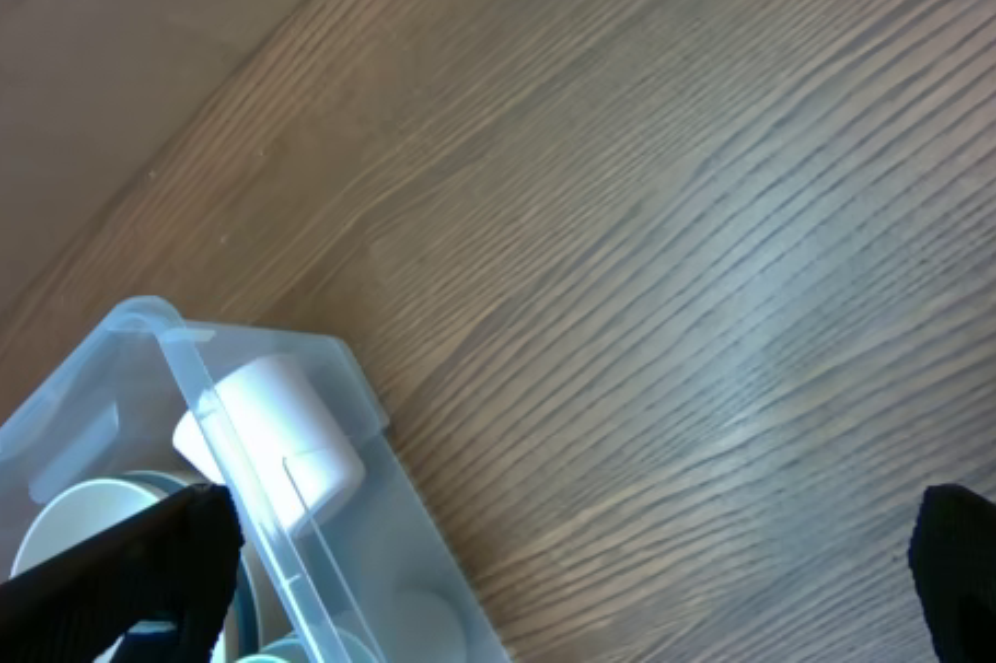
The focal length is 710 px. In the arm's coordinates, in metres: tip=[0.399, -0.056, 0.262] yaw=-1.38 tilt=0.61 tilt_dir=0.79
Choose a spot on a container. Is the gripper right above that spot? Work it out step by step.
Container: pixel (86, 432)
Where the gripper would land: (771, 372)
Offset right in the picture ≈ -0.353 m
Offset up in the picture ≈ -0.039 m
Picture right, in the arm's axes = (cos(yaw), sin(yaw)) = (cos(-1.38), sin(-1.38)) = (0.190, -0.982)
Picture up, in the arm's axes = (-sin(yaw), cos(yaw)) = (0.982, 0.190)
Move = offset right × picture right + offset up × picture up = -0.353 × (0.190, -0.982) + (-0.039) × (0.982, 0.190) = (-0.105, 0.339) m
Target = tip + move = (0.399, -0.056) + (-0.105, 0.339) = (0.294, 0.283) m
Distance to move = √((-0.105)² + 0.339²) = 0.355 m
Lined up (within 0.02 m)? 0.355 ≥ 0.02, so no
